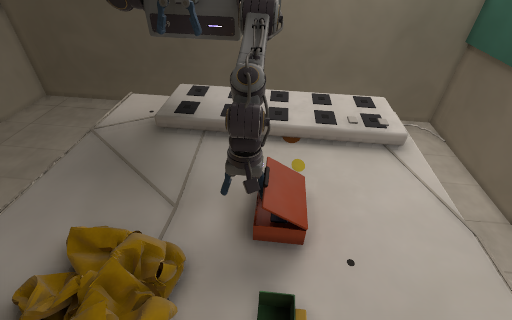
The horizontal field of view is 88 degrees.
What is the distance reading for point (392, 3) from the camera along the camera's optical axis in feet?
6.271

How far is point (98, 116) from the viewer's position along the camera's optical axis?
2384 millimetres

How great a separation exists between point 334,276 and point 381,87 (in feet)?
7.140

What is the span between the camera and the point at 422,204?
2.217ft

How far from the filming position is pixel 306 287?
50.2 cm

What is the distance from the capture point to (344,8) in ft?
6.431

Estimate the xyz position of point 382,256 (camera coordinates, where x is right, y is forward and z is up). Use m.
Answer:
(0.265, 0.558, -0.202)

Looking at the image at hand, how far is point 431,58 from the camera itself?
2.111 meters

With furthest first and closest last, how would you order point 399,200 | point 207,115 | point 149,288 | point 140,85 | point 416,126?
point 140,85 → point 416,126 → point 207,115 → point 399,200 → point 149,288

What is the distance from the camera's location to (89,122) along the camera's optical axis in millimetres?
2301

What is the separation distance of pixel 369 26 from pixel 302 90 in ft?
2.279

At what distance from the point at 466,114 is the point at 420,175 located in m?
1.681

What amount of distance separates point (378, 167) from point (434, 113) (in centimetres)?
206.5

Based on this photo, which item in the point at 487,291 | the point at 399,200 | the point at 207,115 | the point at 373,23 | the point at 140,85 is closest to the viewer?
the point at 487,291

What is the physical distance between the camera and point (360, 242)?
58.3 centimetres

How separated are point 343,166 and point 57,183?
0.787 m

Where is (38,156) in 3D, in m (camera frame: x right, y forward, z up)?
(-1.570, 1.921, 0.025)

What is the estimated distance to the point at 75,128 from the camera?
7.288 feet

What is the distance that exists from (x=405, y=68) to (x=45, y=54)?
10.339ft

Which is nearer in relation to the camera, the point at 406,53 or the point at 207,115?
the point at 207,115

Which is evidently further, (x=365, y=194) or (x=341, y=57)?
(x=341, y=57)

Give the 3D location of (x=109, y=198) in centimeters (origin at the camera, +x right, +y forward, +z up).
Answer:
(-36.6, 66.5, -9.6)

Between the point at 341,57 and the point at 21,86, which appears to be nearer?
the point at 341,57
